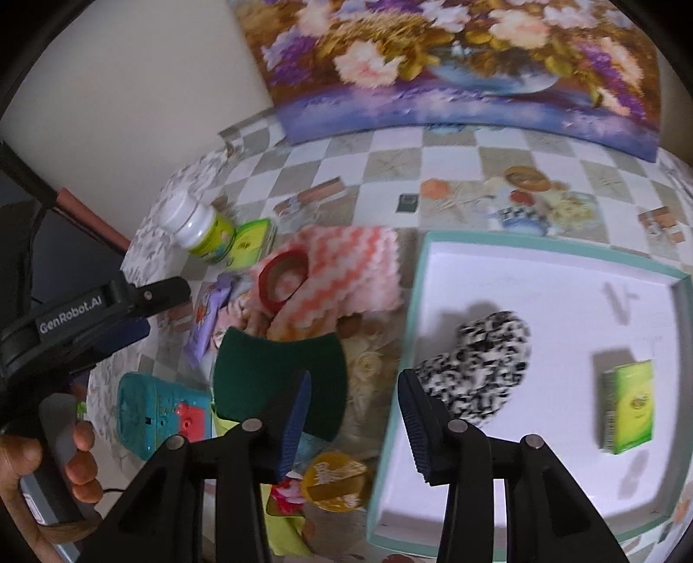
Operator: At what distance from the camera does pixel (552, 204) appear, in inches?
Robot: 7.6 in
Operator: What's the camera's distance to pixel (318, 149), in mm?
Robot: 337 mm
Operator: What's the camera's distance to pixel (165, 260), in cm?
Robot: 38.2 cm
